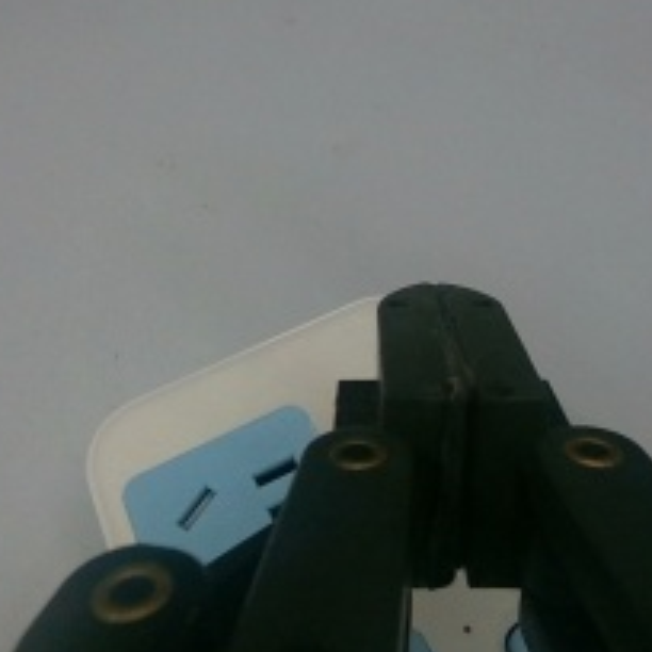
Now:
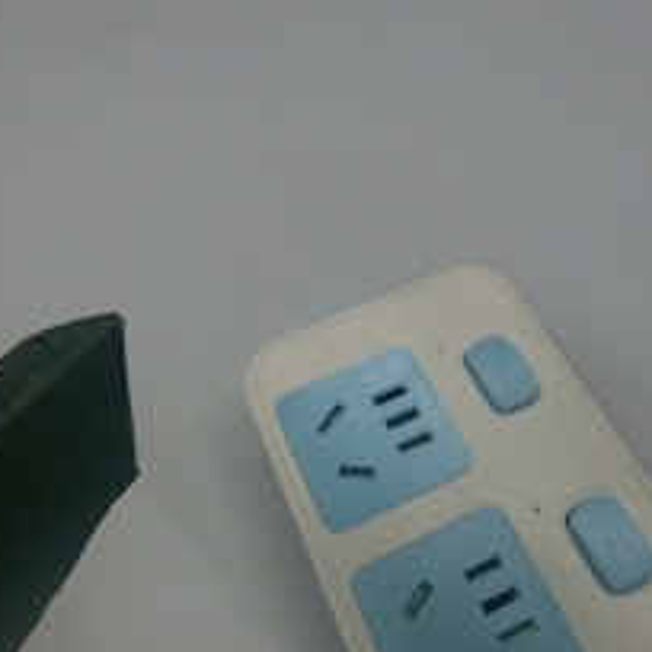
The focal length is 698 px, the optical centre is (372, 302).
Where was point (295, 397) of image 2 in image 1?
[151, 478]
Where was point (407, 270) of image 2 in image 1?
[316, 295]
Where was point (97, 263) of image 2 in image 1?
out of view
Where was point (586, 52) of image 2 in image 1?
[528, 36]
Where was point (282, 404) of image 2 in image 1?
[133, 488]
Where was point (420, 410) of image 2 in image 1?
hidden
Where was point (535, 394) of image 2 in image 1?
hidden
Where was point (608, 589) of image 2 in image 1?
out of view
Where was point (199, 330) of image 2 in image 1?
[56, 376]
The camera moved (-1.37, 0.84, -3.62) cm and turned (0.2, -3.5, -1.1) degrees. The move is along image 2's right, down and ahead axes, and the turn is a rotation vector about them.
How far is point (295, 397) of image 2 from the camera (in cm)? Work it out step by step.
In image 1: (151, 478)
Lens distortion: small
With the camera's turn undone = (151, 478) rotated by (-0.2, 3.5, 1.1) degrees = (194, 474)
Shift in x = 194 - 295 = -101 px
Pixels from centre = 194 - 372 = -178 px
Depth = (focal length * move right - pixels from centre * move ahead) / shift = (698 * (-1.37) - (-178) * (-3.62)) / (-101) = (-956.26 - 644.36) / (-101) = -1600.62 / (-101) = 15.8 cm
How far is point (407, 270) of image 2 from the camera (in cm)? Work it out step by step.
In image 1: (316, 295)
Lens distortion: small
With the camera's turn undone = (316, 295) rotated by (-0.2, 3.5, 1.1) degrees = (359, 297)
Shift in x = 359 - 407 = -48 px
Pixels from centre = 359 - 372 = -13 px
Depth = (focal length * move right - pixels from centre * move ahead) / shift = (698 * (-1.37) - (-13) * (-3.62)) / (-48) = (-956.26 - 47.06) / (-48) = -1003.32 / (-48) = 20.9 cm
